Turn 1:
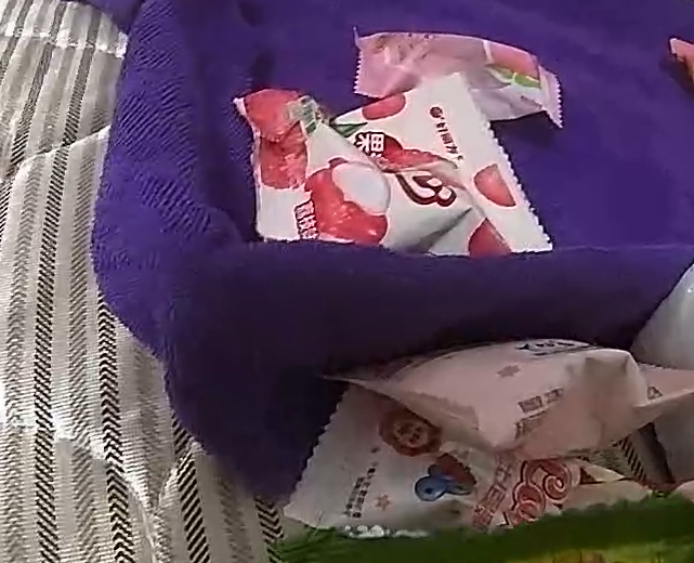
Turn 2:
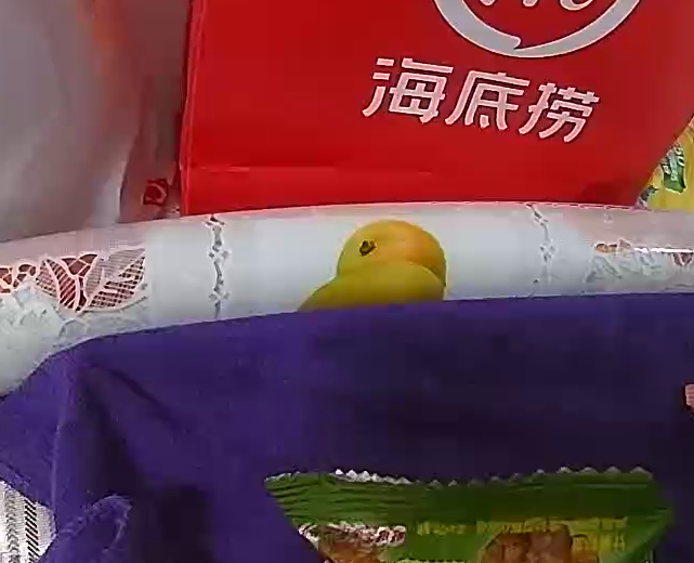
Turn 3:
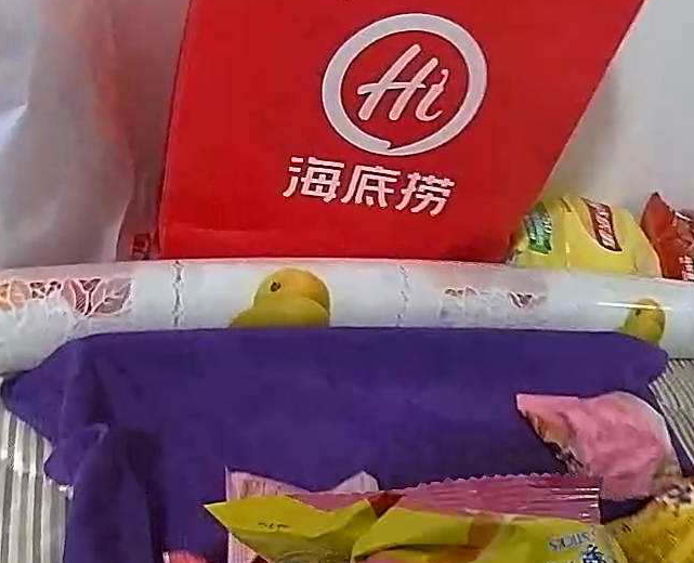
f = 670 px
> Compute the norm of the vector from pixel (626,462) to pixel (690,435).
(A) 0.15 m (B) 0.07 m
A
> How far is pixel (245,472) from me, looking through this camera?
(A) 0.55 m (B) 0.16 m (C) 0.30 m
C
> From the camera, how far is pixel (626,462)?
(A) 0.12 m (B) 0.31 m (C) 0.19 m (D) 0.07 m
B
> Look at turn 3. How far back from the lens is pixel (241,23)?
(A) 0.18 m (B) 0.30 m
B
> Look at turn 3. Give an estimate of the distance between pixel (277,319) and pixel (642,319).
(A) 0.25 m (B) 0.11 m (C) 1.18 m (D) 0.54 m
A
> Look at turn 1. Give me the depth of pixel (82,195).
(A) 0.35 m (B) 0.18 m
B
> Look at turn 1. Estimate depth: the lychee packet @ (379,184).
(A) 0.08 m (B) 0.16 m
B
